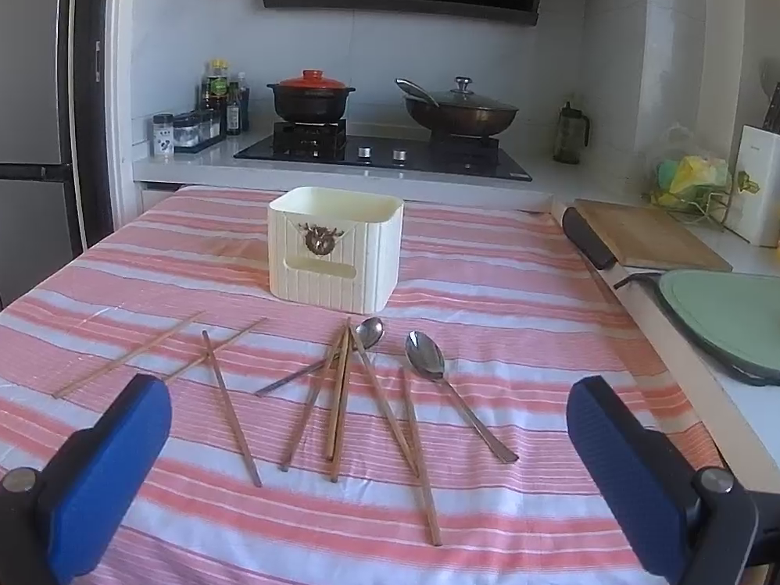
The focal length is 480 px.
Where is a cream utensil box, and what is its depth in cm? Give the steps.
Location: (334, 246)
Opposite edges: (268, 242), (399, 257)
Size in pixels = sqrt((399 - 268)^2 + (257 - 242)^2) = 132 px
Real size: about 16.9 cm
Depth = focal length * real size / size in pixels = 480 * 16.9 / 132 = 61.5 cm
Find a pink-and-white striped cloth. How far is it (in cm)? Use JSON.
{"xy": [307, 570], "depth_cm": 26.7}
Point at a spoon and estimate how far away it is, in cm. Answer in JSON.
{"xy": [424, 355], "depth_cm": 50.5}
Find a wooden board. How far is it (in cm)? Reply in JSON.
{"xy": [642, 235], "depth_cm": 73.3}
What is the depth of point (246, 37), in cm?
153.3
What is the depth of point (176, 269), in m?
0.690
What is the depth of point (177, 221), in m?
0.881
